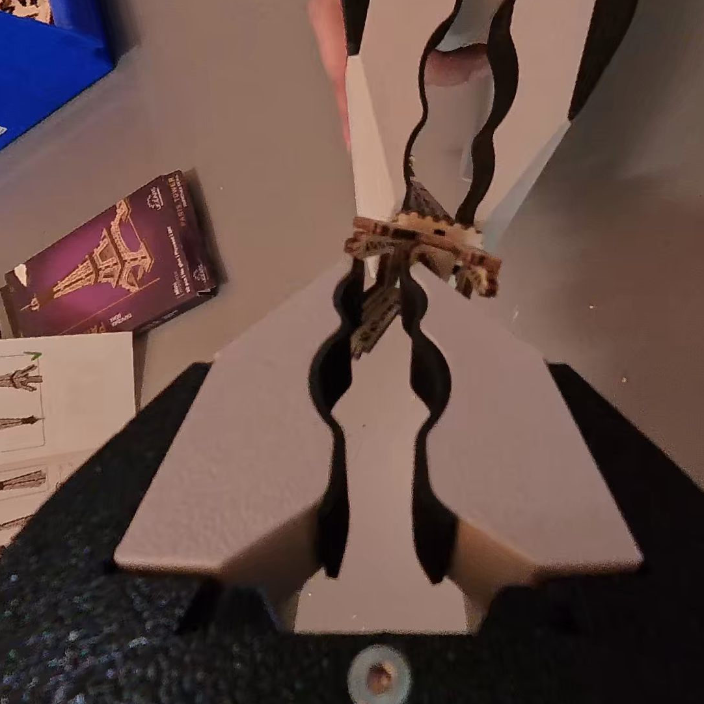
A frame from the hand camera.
Q1. I want the one farther from the camera, the purple model box at (110,263) or the grey table at (638,304).
A1. the purple model box

Q2. In terms of depth, which comes first from the camera: the platform at (408,236) or point (102,25)?
A2. the platform at (408,236)

Q3. I want to know how far point (523,509) is from the camera.
A3. 7.1 cm

Q4. Judging by depth only, is point (151,88) nearer to the viewer than point (371,396)?
A4. no

Q5. For this image, determine the depth of point (592,118).
A5. 26.4 cm

